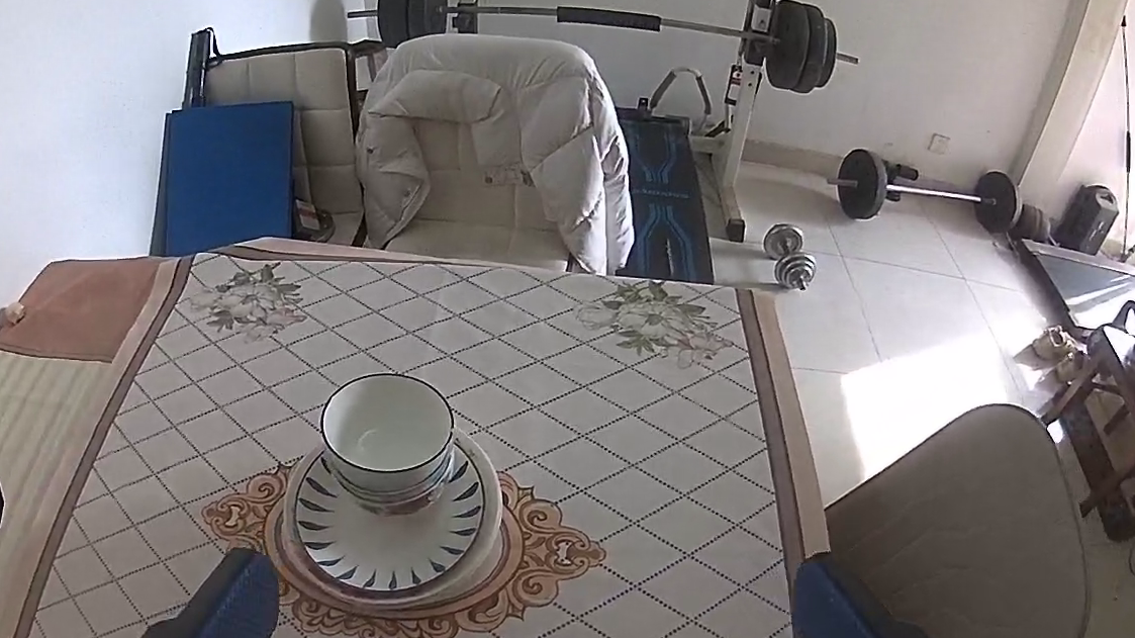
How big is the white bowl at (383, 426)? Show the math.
Real size ≈ 10.8 cm
Opposite edges: (323, 440), (451, 440)
Size in the image = 451 − 323 = 128 px
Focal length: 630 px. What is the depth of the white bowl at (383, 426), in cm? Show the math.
Distance from the camera = focal length × real size / size in the image = 630 × 10.8 / 128 = 53.2 cm
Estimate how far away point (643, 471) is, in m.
0.639
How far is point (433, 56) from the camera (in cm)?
115.0
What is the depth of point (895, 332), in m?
1.828
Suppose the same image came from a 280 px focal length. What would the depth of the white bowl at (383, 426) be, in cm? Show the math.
Distance from the camera = focal length × real size / size in the image = 280 × 10.8 / 128 = 23.6 cm
